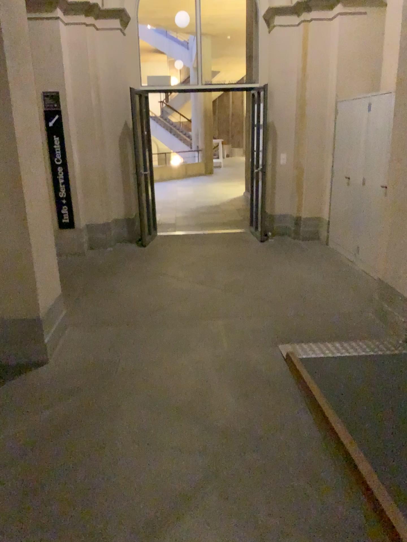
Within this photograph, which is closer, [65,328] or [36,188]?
[36,188]

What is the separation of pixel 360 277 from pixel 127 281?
2.50 metres

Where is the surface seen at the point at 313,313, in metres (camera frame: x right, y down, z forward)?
(0.97, 0.42, 3.94)

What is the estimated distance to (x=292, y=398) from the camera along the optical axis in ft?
8.96

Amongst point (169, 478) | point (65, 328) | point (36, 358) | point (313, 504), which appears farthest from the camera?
point (65, 328)

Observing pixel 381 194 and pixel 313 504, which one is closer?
pixel 313 504

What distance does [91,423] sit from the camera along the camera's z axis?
2543 mm

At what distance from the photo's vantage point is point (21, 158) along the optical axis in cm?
294

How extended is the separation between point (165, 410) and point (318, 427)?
87 cm

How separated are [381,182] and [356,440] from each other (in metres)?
3.08

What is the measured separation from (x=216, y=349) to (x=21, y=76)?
227cm

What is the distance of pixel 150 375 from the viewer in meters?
3.04

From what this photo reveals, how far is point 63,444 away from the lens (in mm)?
2377

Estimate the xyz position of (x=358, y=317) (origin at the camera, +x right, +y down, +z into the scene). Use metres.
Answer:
(1.32, 0.44, 3.82)

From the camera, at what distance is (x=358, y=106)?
4879mm

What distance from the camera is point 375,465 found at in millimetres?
2002

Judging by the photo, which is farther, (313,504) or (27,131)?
(27,131)

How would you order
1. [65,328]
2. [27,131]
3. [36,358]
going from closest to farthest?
[27,131], [36,358], [65,328]

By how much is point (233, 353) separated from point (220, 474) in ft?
3.99

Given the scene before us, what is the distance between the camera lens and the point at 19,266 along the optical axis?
3.10 metres

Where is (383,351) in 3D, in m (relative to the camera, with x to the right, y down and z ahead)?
(1.29, 0.62, 3.22)

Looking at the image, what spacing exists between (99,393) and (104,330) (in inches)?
37.9

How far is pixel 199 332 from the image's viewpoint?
3668 mm
